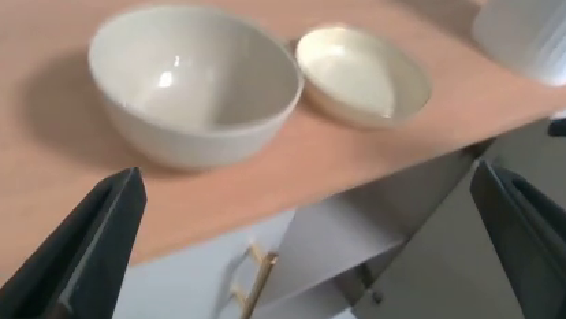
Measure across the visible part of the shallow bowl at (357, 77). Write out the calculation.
Actual size ≈ 12.0 cm
Opposite edges: (296, 51), (423, 106)
Size in pixels = √((423 − 296)² + (106 − 51)²) = 138 px
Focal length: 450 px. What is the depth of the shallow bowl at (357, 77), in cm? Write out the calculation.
Depth = focal length × actual size / size in pixels = 450 × 12.0 / 138 = 39.1 cm
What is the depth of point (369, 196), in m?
0.714
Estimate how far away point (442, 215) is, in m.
0.619
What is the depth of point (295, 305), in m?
0.797
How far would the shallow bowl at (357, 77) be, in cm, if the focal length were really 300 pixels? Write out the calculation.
Depth = focal length × actual size / size in pixels = 300 × 12.0 / 138 = 26.1 cm
